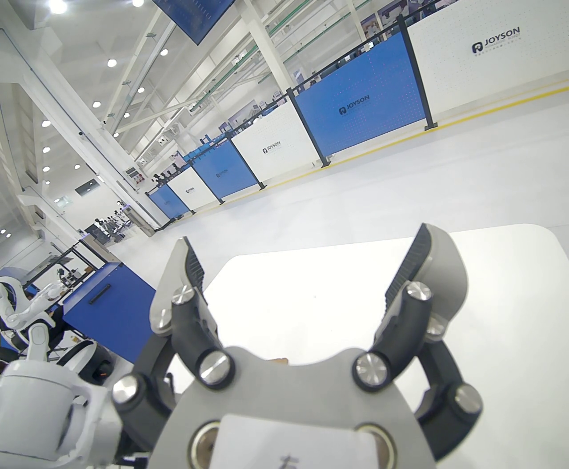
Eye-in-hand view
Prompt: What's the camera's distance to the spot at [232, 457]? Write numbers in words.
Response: four centimetres

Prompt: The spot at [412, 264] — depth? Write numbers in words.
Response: nine centimetres

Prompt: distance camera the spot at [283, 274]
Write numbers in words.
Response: sixty-eight centimetres

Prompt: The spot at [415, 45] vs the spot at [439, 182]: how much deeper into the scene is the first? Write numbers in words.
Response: thirty-three centimetres

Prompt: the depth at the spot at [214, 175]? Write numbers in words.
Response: four hundred fifty-five centimetres

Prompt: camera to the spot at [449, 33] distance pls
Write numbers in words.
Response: one hundred eighty-nine centimetres

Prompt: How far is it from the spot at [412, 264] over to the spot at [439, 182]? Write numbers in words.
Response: two hundred four centimetres

